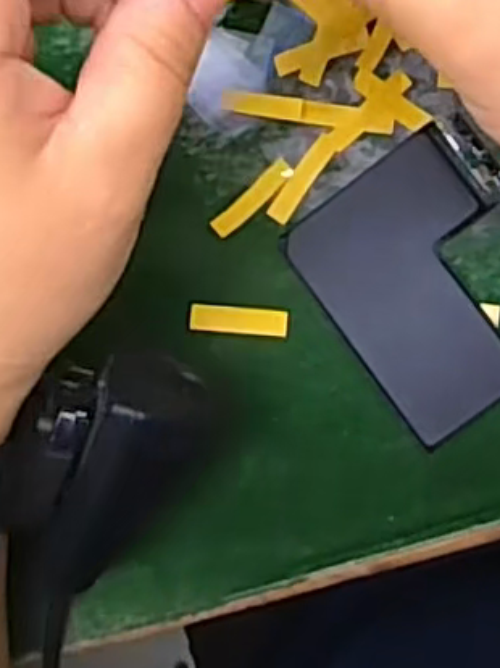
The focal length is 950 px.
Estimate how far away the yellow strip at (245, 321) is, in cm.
28.4
